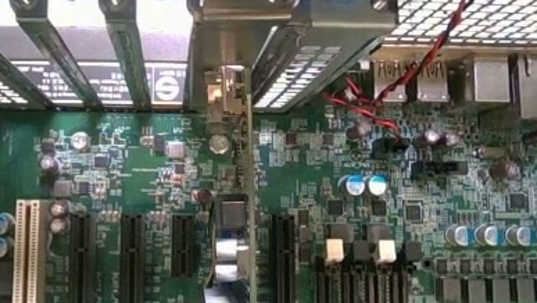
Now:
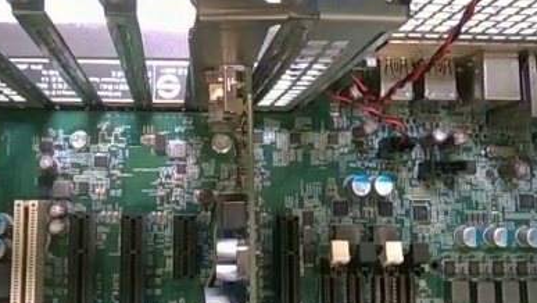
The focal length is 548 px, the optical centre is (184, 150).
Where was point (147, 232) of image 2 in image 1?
[146, 231]
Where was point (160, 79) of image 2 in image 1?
[159, 81]
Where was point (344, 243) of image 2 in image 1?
[339, 242]
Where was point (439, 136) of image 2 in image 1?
[431, 137]
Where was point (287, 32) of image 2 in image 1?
[282, 38]
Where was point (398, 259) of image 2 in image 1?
[391, 257]
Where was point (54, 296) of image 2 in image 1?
[55, 294]
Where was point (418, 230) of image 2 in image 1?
[411, 229]
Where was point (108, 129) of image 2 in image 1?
[108, 130]
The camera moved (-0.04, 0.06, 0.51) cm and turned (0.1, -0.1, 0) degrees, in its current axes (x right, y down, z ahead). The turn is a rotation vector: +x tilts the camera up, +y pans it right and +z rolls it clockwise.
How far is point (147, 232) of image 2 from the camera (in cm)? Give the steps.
Same point in image 1: (146, 231)
Lens distortion: small
Without the rotation = (146, 231) rotated by (-0.1, 0.1, 0) degrees = (147, 232)
Parallax in x = 147 - 147 = 0 px, too small to triangulate
Depth: about 22.2 cm
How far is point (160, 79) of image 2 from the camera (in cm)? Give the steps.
Same point in image 1: (159, 81)
Lens distortion: small
Without the rotation = (159, 81) rotated by (-0.1, 0.1, 0) degrees = (160, 82)
Parallax in y = 82 - 79 = 3 px, too small to triangulate
Depth: about 18.2 cm
